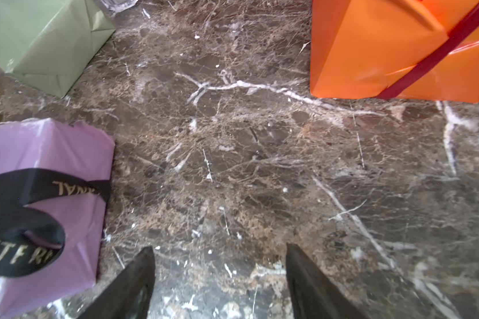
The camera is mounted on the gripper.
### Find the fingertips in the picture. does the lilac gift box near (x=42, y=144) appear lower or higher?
The lilac gift box near (x=42, y=144) is higher in the picture.

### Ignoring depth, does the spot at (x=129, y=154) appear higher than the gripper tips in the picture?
Yes.

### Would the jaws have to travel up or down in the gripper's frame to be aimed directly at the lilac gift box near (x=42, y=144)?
In the end effector's frame, the vertical direction toward the lilac gift box near (x=42, y=144) is up.

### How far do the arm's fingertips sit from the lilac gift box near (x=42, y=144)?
The lilac gift box near (x=42, y=144) is 16 centimetres away.

